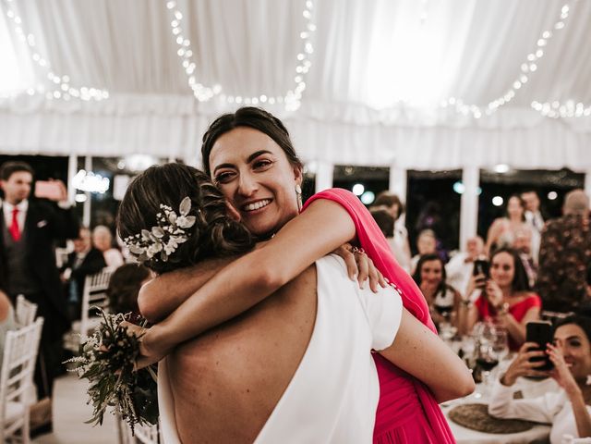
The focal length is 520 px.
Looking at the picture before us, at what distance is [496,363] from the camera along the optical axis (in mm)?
2523

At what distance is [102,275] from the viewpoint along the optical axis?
5621 millimetres

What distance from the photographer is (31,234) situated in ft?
13.9

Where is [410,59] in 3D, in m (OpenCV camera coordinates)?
(1.23, -1.73, 5.59)

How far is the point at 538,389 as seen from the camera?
2.47 meters

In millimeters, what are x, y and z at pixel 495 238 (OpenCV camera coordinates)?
(2391, 193, 6254)

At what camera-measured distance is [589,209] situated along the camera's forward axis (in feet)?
18.4

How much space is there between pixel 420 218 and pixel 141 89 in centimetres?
376

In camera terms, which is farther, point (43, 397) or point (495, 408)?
point (43, 397)

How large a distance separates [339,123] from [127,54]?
2439 mm

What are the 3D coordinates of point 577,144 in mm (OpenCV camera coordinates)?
(3380, -924, 6266)

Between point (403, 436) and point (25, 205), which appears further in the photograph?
point (25, 205)

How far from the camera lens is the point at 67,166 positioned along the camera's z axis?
666 cm

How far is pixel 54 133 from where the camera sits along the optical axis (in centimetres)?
616

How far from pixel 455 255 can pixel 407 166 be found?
47.7 inches

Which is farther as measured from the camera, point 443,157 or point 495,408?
point 443,157

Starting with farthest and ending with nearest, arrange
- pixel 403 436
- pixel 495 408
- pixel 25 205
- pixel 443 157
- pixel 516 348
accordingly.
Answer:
pixel 443 157
pixel 25 205
pixel 516 348
pixel 495 408
pixel 403 436

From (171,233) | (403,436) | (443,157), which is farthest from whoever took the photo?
(443,157)

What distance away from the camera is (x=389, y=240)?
12.4 ft

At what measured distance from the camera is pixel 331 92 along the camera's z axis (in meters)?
5.88

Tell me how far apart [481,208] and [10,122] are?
5869 mm

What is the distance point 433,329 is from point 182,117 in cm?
536

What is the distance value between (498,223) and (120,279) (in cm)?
504
